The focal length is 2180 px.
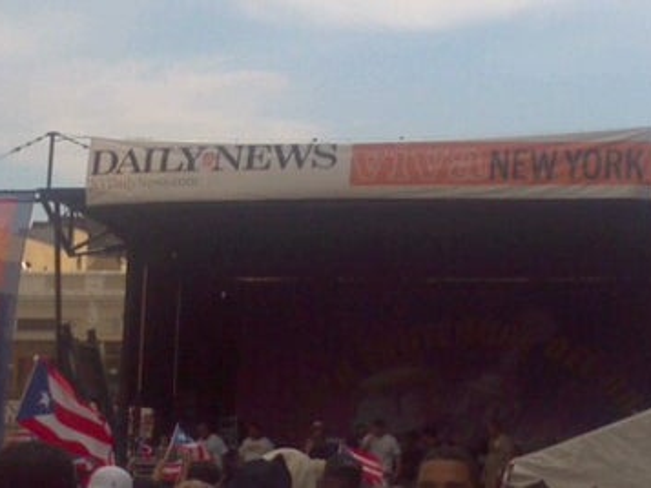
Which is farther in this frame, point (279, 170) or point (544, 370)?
point (544, 370)

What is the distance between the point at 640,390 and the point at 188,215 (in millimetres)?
7556

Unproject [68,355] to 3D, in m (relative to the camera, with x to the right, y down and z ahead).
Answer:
(-3.13, 1.36, 26.59)

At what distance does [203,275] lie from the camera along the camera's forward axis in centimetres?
3043

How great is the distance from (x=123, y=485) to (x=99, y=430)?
8321 millimetres

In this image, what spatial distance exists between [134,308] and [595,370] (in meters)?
7.03

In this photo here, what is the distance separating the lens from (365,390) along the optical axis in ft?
105

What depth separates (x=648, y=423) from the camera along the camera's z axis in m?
16.8

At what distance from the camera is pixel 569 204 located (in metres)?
25.2

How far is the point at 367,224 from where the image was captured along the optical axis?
27.8 m

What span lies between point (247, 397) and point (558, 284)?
4.96 meters

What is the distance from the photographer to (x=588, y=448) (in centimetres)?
1671

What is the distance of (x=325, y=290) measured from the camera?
31656mm

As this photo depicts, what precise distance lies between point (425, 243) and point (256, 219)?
8.44 ft

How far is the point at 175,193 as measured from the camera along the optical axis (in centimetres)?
2516

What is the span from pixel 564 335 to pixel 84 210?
26.9ft

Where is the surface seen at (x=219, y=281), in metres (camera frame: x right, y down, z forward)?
(-1.50, 0.53, 30.89)

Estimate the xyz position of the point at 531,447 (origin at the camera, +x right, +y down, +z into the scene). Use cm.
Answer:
(294, 290, 3094)

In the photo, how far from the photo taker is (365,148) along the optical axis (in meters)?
24.9

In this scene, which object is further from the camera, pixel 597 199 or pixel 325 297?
pixel 325 297

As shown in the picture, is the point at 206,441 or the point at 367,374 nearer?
the point at 206,441
